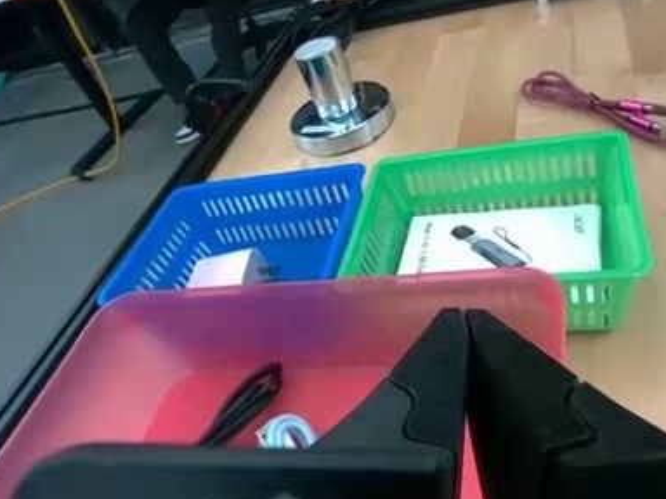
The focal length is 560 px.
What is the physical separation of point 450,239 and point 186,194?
0.195 meters

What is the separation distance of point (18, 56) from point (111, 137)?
2.270m

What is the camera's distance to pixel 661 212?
0.320 m

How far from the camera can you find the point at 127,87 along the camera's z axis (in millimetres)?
3723

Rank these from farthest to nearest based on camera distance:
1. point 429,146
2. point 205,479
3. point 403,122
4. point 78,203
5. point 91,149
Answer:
point 91,149 > point 78,203 > point 403,122 > point 429,146 > point 205,479

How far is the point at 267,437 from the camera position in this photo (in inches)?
11.18

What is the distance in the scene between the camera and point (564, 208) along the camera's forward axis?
32.8cm

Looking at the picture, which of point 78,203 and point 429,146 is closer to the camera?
point 429,146

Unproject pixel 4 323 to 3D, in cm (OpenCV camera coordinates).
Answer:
(-124.5, 28.1, 229.7)

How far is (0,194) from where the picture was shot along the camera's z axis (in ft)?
10.656

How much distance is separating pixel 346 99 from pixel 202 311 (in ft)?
0.857

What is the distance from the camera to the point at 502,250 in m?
0.319

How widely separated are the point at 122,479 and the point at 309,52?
1.581ft

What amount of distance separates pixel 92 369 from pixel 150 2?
2.621 meters

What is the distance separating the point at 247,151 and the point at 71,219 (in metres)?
2.450

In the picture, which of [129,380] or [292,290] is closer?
[292,290]

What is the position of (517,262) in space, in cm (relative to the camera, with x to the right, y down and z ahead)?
(10.4, 0.7, 30.7)

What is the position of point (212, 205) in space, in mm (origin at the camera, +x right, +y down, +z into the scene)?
(-86, -32, 420)

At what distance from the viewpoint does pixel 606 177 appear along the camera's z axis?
0.311m

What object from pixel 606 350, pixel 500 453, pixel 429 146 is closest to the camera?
pixel 500 453

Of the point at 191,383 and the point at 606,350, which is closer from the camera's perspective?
the point at 606,350

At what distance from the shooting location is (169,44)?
2.678 metres

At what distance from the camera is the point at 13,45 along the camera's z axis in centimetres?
487.8
